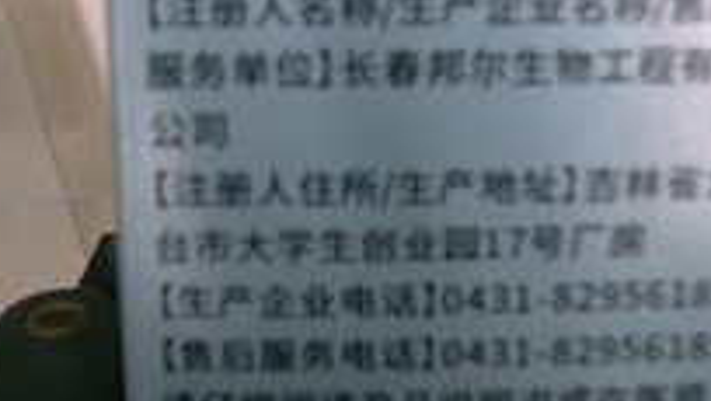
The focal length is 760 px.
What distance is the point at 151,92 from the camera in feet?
0.173

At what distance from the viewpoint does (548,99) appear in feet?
0.181

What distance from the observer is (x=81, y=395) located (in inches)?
2.76

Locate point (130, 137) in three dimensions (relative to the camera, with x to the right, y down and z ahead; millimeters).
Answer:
(-16, -5, 54)

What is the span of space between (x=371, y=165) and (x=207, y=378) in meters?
0.021

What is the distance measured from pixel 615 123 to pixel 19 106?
227 millimetres

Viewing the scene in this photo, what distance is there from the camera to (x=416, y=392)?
60mm

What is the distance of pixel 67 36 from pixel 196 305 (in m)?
0.211

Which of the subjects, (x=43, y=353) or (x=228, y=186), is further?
(x=43, y=353)

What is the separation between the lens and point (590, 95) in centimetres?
5.5

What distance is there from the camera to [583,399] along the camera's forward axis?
62 millimetres

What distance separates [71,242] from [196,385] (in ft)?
0.672

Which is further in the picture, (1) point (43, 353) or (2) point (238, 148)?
(1) point (43, 353)

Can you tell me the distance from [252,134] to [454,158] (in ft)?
0.048

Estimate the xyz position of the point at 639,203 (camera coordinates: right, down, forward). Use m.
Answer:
(0.021, 0.000, 0.058)

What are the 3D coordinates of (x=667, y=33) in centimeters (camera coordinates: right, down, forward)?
(2.2, -1.2, 5.5)

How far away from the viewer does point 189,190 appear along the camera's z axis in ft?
0.180

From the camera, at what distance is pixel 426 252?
0.189 ft

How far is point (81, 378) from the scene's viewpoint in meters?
0.072

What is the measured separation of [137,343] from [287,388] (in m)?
0.012
